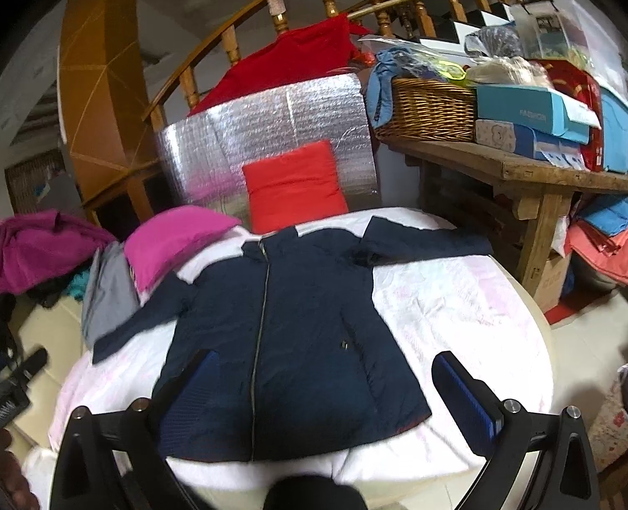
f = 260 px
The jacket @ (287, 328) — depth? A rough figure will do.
0.47 m
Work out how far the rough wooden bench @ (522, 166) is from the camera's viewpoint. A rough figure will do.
0.38 m
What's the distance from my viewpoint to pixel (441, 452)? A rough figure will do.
0.23 m
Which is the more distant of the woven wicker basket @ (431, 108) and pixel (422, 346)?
the woven wicker basket @ (431, 108)
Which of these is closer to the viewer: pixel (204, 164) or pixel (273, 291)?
pixel (273, 291)
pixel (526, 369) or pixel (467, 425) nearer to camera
pixel (467, 425)
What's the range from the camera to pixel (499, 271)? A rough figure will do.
0.51 m
